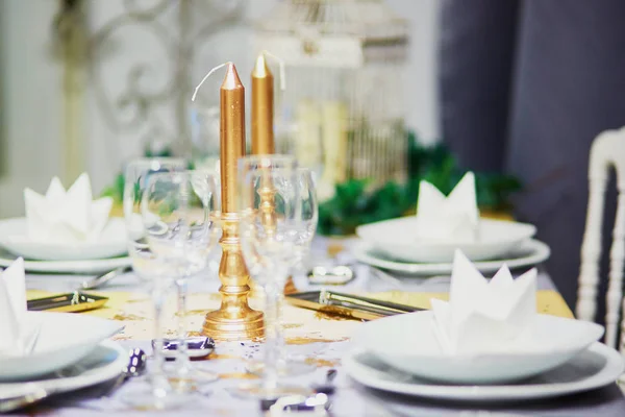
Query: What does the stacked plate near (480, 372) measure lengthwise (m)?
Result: 0.251
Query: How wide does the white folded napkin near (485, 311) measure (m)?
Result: 0.102
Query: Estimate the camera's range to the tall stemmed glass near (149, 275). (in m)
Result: 1.196
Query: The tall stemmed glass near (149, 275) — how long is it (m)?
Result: 0.229
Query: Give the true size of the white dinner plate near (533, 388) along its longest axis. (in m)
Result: 0.243
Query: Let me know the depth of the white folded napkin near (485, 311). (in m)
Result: 1.276
